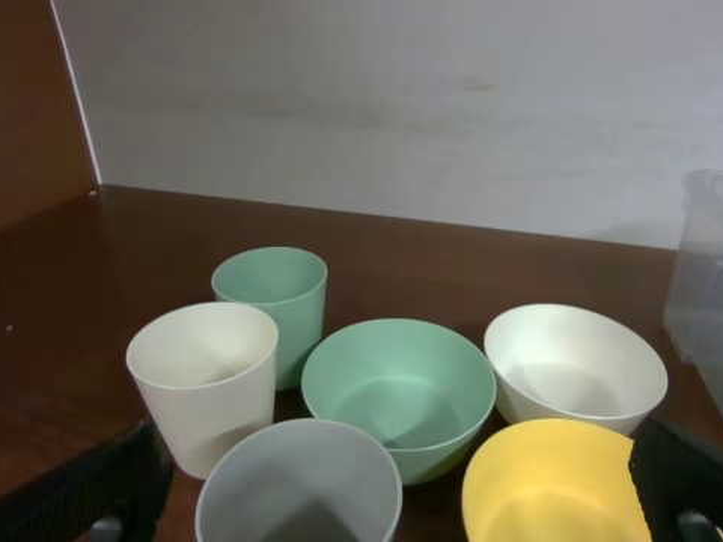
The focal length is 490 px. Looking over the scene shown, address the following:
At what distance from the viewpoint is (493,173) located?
0.59m

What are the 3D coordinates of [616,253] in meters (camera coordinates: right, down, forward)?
(0.304, -0.021, 0.556)

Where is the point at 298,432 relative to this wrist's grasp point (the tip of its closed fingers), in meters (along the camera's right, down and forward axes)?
(-0.035, 0.038, 0.126)

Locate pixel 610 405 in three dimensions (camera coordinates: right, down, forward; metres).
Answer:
(0.181, 0.098, 0.339)

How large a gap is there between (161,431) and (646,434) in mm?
265

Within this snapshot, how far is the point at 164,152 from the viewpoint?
701 millimetres

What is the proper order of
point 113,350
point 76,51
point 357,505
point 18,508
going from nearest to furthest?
point 18,508 → point 357,505 → point 113,350 → point 76,51

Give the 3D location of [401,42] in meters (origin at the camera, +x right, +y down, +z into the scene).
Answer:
(0.046, -0.257, 0.548)

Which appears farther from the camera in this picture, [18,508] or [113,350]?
[113,350]

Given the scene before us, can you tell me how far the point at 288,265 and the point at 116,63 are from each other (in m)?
0.46

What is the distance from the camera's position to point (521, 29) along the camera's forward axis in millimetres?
506

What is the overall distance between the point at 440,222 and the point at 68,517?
59.0cm

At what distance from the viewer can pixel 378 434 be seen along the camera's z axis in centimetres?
32.3

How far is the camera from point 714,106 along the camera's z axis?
487 millimetres

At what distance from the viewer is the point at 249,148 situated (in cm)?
66.1

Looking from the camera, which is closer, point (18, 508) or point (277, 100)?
point (18, 508)

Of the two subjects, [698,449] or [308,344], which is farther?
[308,344]

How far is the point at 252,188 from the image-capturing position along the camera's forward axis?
2.264ft

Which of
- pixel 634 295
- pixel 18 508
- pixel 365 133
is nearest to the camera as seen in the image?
pixel 18 508

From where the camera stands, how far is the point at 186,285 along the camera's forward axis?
19.62 inches

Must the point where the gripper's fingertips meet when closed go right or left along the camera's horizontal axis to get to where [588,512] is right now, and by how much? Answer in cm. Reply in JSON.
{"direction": "right", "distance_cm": 12.2}

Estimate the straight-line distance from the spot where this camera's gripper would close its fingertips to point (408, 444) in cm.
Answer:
23.4

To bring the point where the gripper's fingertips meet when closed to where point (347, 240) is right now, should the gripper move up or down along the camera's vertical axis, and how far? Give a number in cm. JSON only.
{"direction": "up", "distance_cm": 7.1}

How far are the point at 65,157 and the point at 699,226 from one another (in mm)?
749

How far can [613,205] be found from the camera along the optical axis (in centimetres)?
56.4

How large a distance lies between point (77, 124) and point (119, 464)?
747 millimetres

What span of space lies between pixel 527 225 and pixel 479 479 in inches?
16.51
